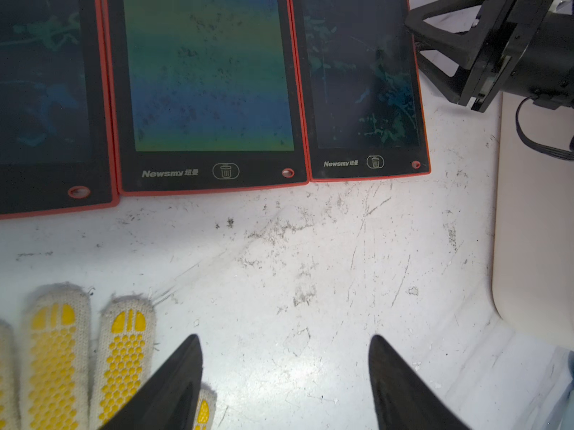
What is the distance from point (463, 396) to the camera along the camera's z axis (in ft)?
0.882

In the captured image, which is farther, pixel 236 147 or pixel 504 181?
pixel 504 181

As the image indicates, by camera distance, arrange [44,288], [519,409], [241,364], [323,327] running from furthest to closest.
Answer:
[519,409]
[323,327]
[241,364]
[44,288]

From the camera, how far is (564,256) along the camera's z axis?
0.775 feet

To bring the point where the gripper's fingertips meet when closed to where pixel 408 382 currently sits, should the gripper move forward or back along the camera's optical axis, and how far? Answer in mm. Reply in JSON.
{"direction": "back", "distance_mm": 27}

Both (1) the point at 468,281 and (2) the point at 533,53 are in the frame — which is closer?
(2) the point at 533,53

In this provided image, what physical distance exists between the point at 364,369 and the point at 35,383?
236mm

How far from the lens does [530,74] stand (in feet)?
0.639

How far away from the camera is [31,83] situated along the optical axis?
151mm

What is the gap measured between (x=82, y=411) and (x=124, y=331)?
4.5cm

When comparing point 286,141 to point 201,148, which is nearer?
point 201,148

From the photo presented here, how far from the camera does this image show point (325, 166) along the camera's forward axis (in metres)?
0.222

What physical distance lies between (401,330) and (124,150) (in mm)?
284

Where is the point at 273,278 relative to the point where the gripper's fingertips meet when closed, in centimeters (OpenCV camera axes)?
(-1.3, 0.0, 10.5)

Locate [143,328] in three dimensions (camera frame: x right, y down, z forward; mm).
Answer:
(-94, 70, 161)

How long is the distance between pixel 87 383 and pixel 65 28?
0.698 ft

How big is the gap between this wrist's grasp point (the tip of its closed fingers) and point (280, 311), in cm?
10.8

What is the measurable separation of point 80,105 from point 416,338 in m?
0.341

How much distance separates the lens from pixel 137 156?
16.8 cm

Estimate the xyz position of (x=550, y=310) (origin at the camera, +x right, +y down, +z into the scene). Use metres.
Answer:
(0.265, 0.090, 0.239)

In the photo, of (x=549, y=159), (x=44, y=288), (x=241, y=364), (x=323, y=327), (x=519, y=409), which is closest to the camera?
(x=44, y=288)

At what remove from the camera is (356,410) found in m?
0.219

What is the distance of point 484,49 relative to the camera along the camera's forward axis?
20.2 centimetres

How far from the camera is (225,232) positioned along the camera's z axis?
0.190m

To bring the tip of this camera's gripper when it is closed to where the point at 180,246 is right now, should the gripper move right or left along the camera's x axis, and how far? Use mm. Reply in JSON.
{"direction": "left", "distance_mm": 79}

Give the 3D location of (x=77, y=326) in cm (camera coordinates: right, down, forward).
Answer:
(-12.8, 6.3, 14.9)

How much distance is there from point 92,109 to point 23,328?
13.1cm
